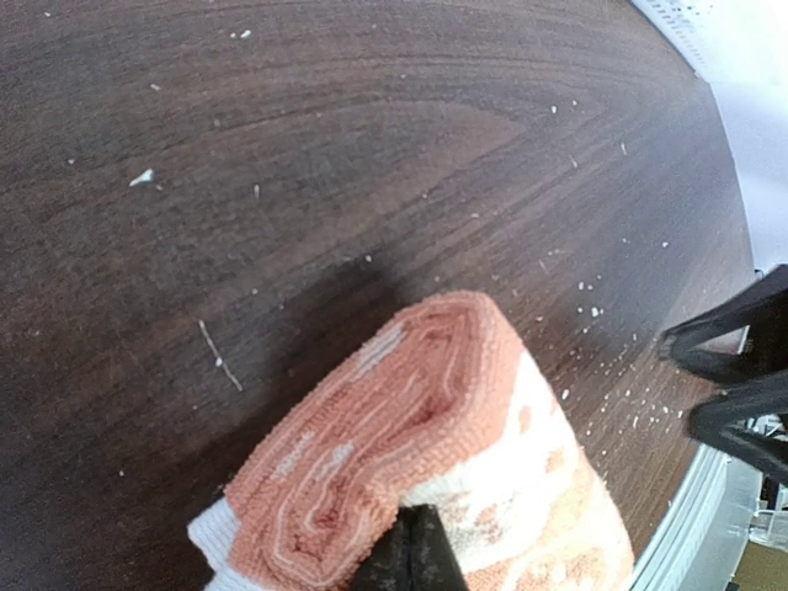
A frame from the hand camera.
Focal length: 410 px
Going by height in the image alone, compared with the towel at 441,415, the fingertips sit lower.
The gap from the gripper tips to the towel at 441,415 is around 3.6 cm.
